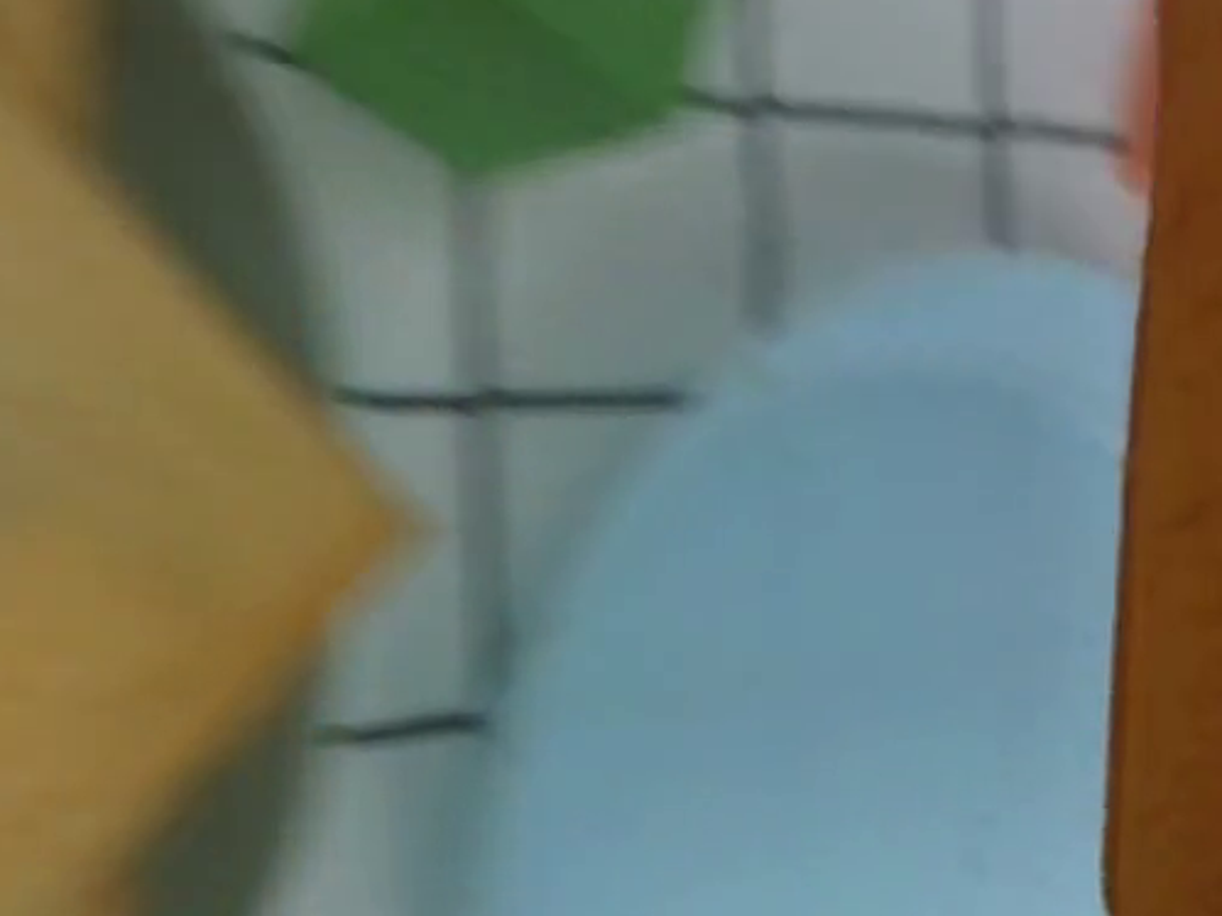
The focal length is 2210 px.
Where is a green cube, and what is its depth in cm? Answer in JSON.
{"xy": [503, 11], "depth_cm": 23.3}
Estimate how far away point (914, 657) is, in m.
0.319
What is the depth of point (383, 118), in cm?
26.2
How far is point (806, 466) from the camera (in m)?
0.305
